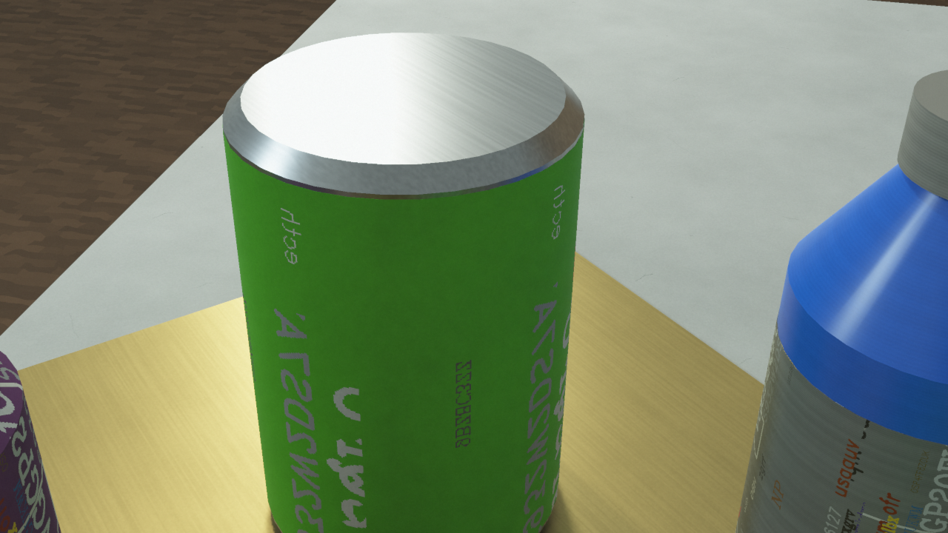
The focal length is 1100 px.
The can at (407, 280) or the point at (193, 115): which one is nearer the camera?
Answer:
the can at (407, 280)
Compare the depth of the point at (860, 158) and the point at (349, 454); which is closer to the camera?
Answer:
the point at (349, 454)
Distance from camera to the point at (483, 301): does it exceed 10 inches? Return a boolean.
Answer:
false
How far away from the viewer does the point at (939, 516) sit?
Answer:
about 8 inches
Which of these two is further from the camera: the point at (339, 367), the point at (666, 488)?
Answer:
the point at (666, 488)
